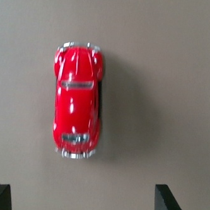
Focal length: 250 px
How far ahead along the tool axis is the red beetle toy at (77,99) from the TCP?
Still 48 millimeters.
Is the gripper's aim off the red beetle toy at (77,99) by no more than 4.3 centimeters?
no
